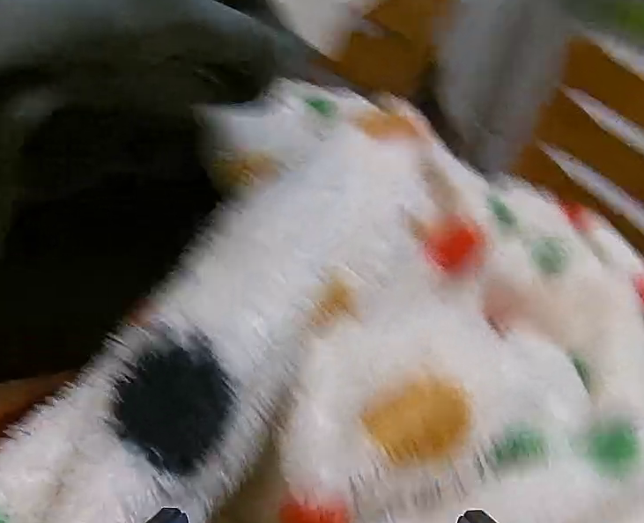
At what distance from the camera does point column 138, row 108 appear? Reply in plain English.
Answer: Its depth is about 199 millimetres.
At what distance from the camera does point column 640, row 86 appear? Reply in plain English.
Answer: Its depth is about 1018 millimetres.
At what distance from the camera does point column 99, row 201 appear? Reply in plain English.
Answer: Its depth is about 227 millimetres.
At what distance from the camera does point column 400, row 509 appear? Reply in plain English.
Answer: Its depth is about 192 millimetres.
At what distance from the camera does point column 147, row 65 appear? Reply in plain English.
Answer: Its depth is about 172 millimetres.
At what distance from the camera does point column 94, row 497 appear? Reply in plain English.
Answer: Its depth is about 158 millimetres.
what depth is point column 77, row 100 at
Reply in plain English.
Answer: 170 millimetres or so.
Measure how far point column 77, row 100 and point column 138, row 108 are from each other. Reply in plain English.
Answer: It comes to 31 millimetres.
